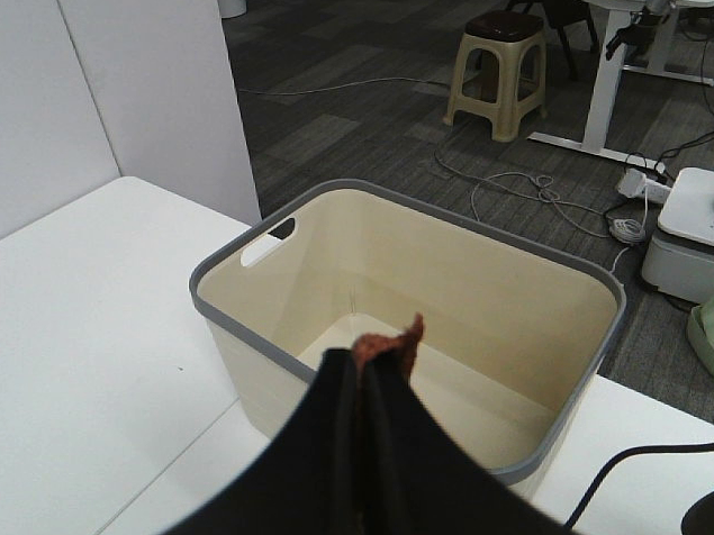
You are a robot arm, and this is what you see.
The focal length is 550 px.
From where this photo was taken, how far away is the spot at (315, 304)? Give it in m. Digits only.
0.72
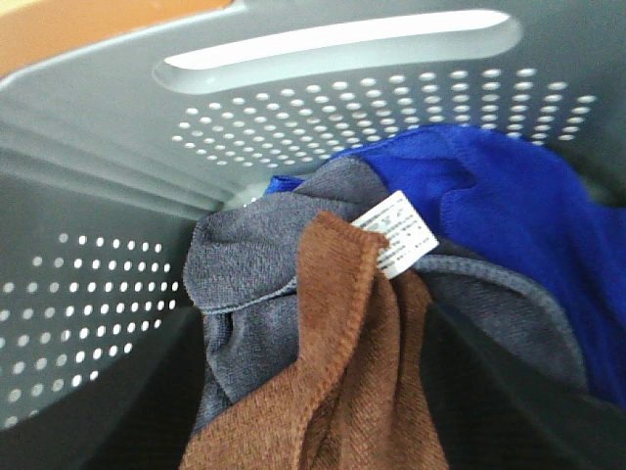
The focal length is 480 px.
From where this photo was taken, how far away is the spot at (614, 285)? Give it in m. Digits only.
0.19
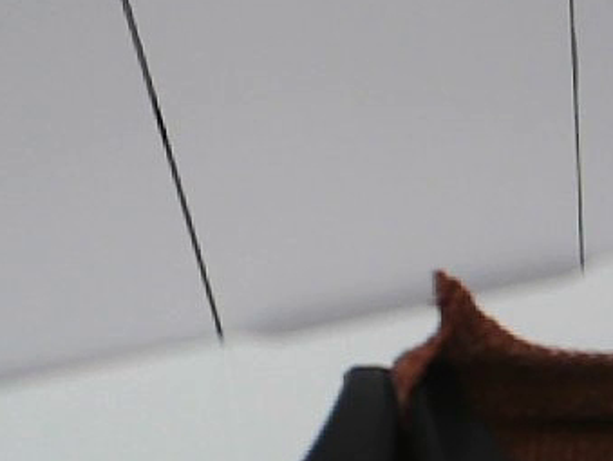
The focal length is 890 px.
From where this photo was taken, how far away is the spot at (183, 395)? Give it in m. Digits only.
0.78
